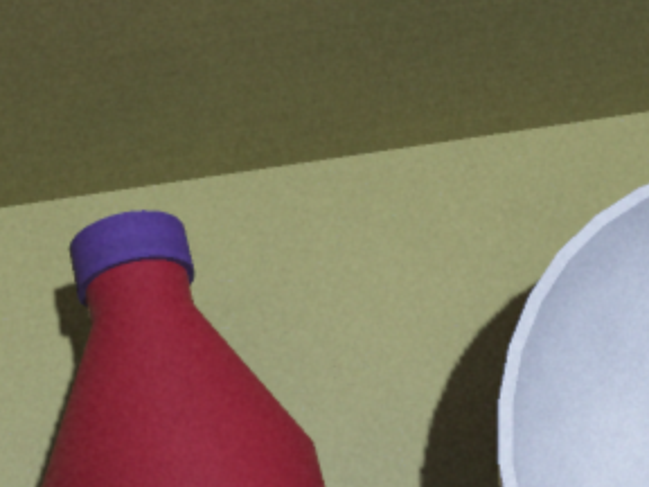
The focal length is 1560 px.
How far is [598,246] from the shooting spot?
0.389m

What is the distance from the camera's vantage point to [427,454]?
41.4 cm

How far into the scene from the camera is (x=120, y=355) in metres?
0.359

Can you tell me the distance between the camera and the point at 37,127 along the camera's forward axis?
40.0 centimetres

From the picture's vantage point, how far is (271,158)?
1.461 feet

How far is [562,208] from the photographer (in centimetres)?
45.6

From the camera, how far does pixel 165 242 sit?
0.381m

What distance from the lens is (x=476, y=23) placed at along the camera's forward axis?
1.343 feet

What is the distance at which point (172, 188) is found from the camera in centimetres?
44.2
